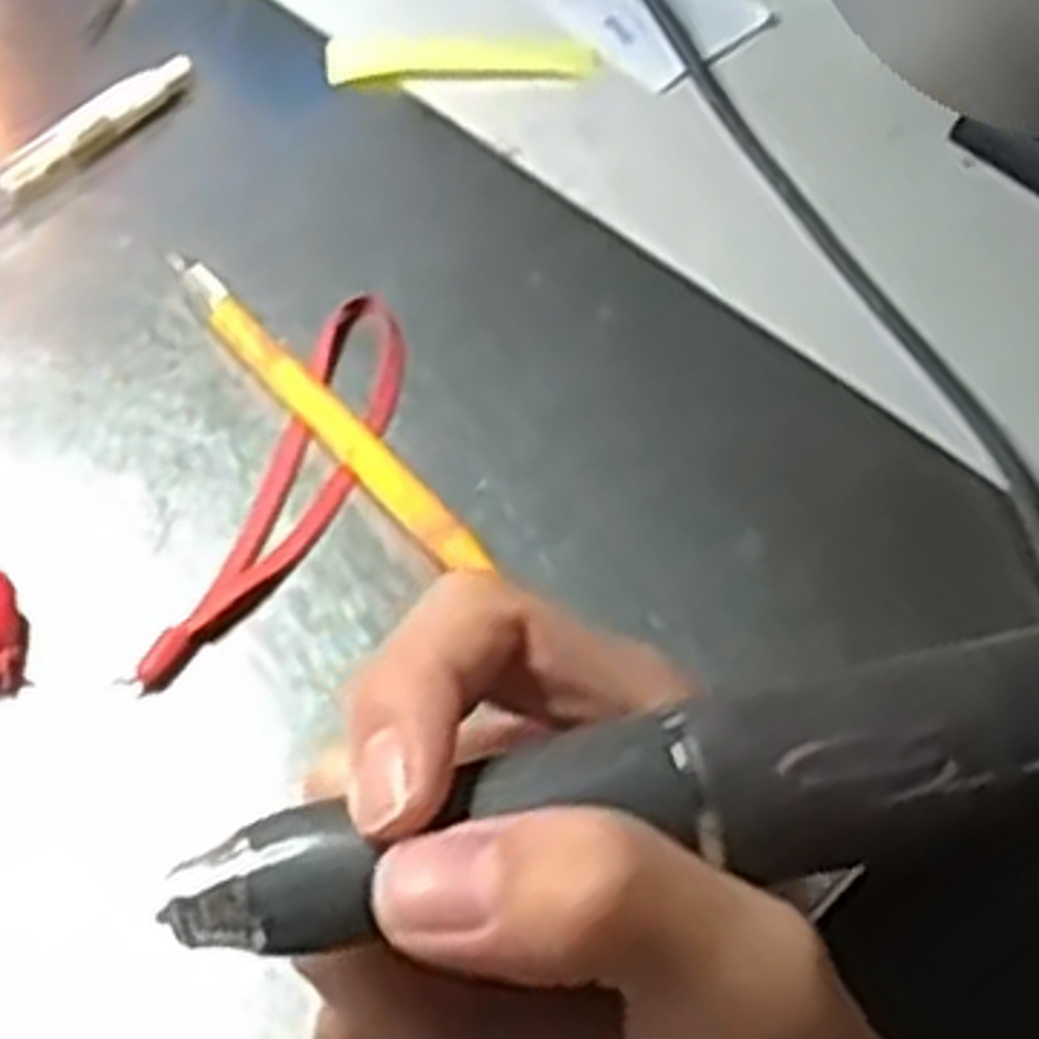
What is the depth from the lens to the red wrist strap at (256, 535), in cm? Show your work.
Edge pixels: (374, 296), (153, 694)
Real size across the line of sight ≈ 10.0 cm
Size in the image = sqrt((374 - 153)^2 + (694 - 296)^2) = 455 px
Focal length ≈ 1660 px
Distance = focal length * real size / size in the image = 1660 * 10.0 / 455 = 36.5 cm
